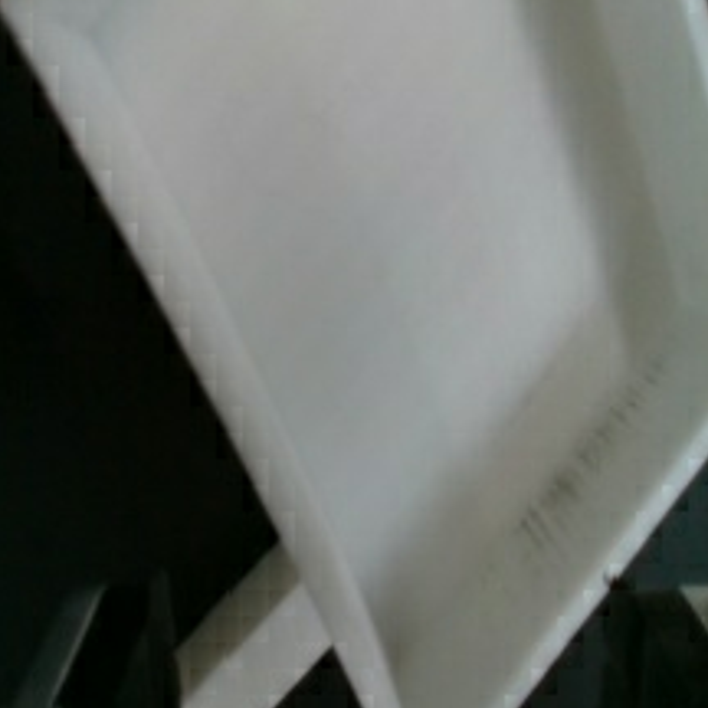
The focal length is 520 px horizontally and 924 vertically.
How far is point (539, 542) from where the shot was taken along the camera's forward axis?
12.2 centimetres

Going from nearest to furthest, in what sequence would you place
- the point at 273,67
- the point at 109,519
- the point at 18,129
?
the point at 273,67 → the point at 18,129 → the point at 109,519

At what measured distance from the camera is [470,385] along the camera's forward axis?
12.4 cm

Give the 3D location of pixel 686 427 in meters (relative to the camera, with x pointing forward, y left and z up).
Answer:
(0.113, -0.073, -0.009)

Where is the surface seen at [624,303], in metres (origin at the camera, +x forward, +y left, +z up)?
(0.128, -0.067, 0.007)

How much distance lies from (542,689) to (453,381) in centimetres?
18.1

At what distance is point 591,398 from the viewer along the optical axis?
129 mm

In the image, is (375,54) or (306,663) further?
(306,663)

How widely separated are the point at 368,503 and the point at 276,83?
57mm

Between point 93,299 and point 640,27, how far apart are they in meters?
0.18

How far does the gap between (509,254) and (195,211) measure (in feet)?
0.23

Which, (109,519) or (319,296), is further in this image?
(109,519)

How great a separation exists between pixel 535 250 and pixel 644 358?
0.105ft

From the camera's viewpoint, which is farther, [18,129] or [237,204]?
[18,129]

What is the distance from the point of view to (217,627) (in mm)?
213

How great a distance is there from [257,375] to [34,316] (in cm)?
12.7

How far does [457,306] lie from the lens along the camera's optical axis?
4.78 inches

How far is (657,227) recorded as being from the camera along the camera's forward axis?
0.415 ft

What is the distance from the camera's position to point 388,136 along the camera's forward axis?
113mm

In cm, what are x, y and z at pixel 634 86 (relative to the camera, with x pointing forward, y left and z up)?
(12.0, -6.5, 3.5)

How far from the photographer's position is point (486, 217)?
12.0cm

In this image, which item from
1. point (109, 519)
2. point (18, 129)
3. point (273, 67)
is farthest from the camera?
point (109, 519)

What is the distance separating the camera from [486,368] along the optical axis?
0.409 ft
